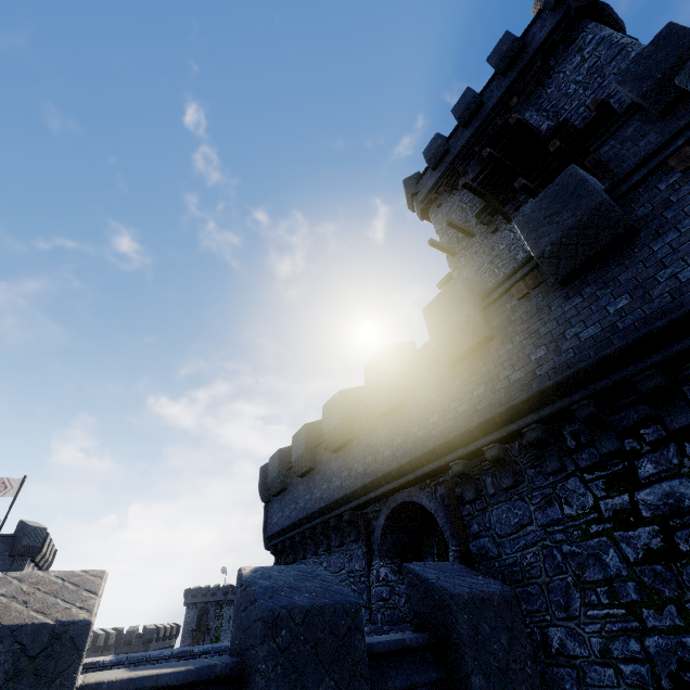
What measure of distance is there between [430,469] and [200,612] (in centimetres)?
9784

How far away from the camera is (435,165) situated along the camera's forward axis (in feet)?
65.3

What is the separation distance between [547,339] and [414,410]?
388cm

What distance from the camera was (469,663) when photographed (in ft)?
15.7

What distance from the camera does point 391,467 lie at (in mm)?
9581

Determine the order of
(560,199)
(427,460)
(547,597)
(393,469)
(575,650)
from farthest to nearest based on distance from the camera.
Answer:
(393,469) > (427,460) > (560,199) > (547,597) > (575,650)

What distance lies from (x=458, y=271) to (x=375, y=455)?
10.5 m

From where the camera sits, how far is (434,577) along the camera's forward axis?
19.0ft

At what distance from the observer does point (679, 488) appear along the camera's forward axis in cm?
480

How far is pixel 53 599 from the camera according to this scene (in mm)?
3524

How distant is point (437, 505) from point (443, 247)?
40.6 feet

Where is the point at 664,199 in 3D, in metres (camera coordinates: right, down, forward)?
(4.97, -2.27, 5.41)

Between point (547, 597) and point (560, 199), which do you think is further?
point (560, 199)

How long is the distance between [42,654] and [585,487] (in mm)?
7203

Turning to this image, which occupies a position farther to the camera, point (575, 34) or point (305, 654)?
point (575, 34)

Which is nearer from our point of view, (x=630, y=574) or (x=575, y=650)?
(x=630, y=574)

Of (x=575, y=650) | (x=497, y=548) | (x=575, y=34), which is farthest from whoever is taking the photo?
(x=575, y=34)

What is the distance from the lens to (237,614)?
4.62 m

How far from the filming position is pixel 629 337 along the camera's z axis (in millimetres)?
5302

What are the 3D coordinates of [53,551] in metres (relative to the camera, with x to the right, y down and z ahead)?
(-25.42, 18.05, 30.22)

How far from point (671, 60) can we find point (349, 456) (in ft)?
43.2

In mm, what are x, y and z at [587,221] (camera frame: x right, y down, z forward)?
(4134, -2097, 5931)

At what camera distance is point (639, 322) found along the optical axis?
17.4 feet
